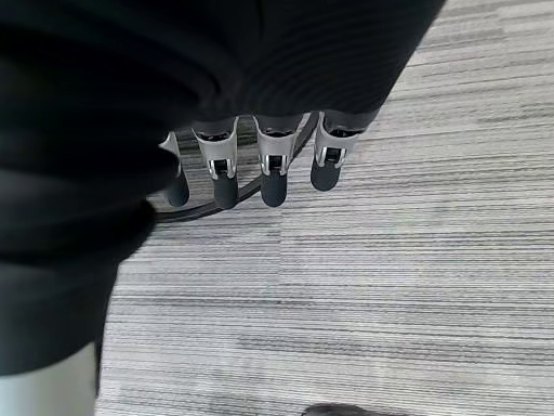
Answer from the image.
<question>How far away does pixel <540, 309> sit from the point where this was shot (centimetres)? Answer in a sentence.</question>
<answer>Seen from the camera, pixel <540, 309> lies at a depth of 55.2 cm.</answer>
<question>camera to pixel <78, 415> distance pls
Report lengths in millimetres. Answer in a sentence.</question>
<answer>Pixel <78, 415> is at a depth of 69 mm.</answer>
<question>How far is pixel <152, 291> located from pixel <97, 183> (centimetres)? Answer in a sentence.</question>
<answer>The direct distance between pixel <152, 291> and pixel <97, 183> works out to 64.4 cm.</answer>
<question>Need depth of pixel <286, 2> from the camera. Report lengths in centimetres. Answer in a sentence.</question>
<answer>Pixel <286, 2> sits 6.3 cm from the camera.</answer>
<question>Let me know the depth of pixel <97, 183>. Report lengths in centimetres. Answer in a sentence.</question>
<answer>Measured from the camera, pixel <97, 183> is 5.3 cm away.</answer>
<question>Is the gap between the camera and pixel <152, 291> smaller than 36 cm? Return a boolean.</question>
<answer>False</answer>
